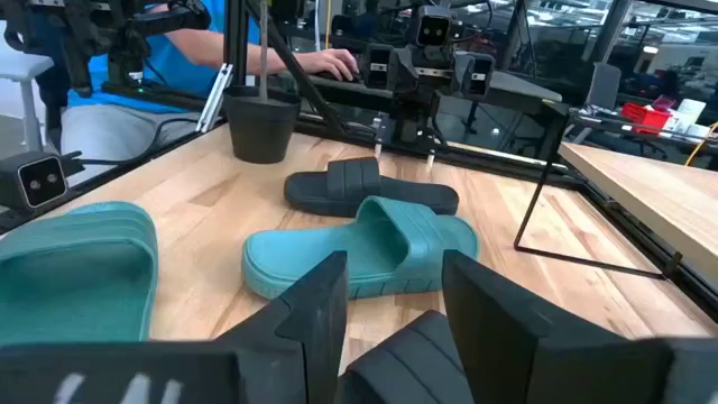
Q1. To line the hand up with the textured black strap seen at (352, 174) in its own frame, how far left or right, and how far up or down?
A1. Left 2.9 cm, down 7.6 cm.

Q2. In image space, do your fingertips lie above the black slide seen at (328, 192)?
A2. No.

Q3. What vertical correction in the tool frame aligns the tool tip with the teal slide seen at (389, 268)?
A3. Down 12.4 cm.

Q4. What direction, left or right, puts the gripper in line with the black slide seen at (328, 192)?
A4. Left.

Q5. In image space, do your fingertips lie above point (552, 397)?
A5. Yes.

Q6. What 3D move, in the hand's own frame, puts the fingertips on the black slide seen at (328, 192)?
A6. Left 5.9 cm, down 9.3 cm, forward 33.6 cm.

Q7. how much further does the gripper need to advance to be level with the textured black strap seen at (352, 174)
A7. 35.8 cm.

